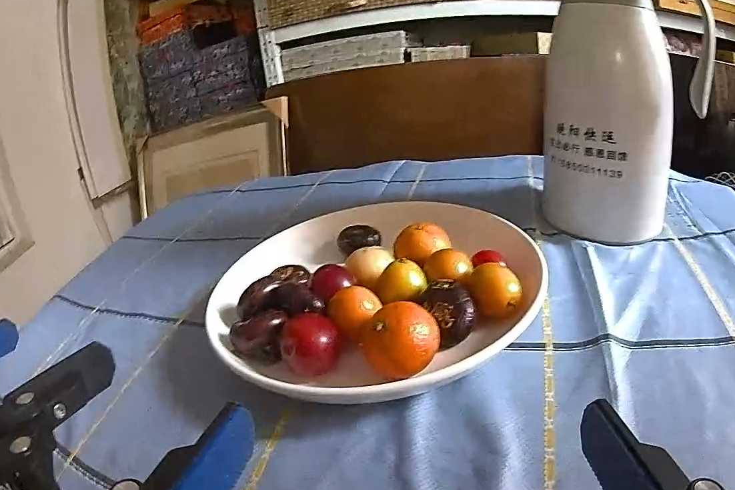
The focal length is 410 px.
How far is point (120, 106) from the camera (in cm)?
112.8
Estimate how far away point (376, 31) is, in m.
1.077
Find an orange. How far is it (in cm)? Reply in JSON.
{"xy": [399, 342], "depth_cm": 22.4}
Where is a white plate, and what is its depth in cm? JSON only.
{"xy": [473, 231], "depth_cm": 37.1}
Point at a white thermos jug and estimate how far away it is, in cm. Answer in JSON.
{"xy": [607, 107], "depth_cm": 31.6}
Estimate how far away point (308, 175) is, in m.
0.649
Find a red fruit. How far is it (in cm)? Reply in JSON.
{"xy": [310, 342], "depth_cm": 23.4}
